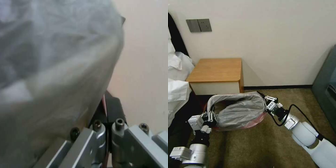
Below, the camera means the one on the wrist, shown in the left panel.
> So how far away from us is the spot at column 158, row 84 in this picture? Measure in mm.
507 mm from the camera.
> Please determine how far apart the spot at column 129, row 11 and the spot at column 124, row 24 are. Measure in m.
Best guess: 0.064 m.
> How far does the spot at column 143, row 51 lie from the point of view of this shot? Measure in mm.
The camera is 574 mm from the spot at column 143, row 51.
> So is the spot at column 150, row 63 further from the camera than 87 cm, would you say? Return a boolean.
False
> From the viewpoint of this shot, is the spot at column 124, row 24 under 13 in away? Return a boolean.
False
